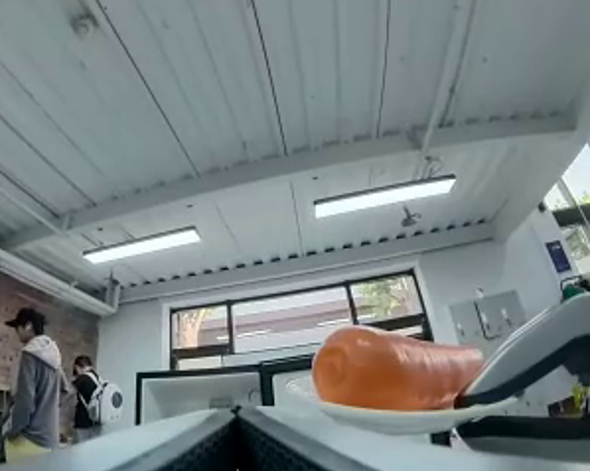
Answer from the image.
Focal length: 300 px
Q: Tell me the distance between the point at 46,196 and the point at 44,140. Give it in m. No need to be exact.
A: 0.68 metres
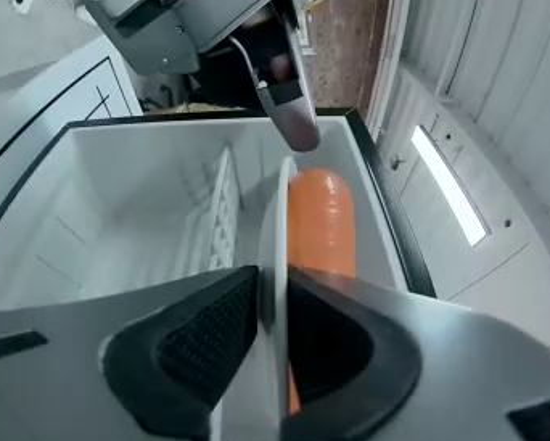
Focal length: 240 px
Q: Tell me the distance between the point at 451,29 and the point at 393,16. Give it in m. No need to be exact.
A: 0.63 metres
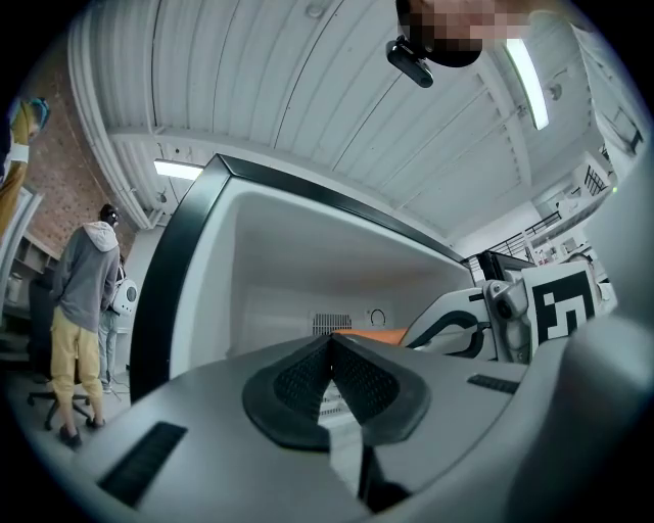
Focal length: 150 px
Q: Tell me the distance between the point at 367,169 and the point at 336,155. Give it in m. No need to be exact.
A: 0.42 metres
